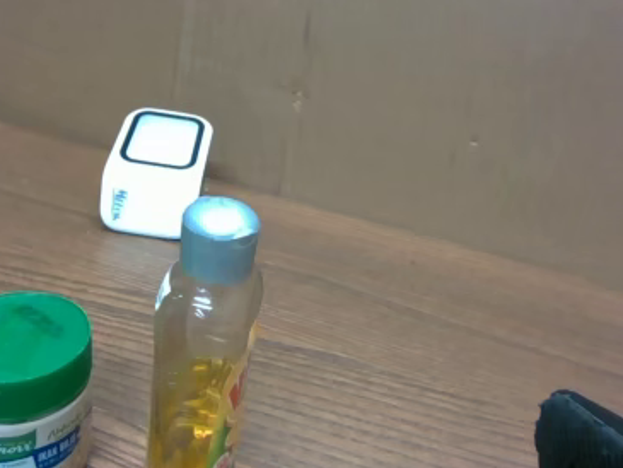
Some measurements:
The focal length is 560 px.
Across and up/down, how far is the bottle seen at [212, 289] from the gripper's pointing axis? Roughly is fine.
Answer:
Go 1 inch left and 2 inches down.
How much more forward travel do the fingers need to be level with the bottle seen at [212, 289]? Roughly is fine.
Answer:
It's 4 inches.
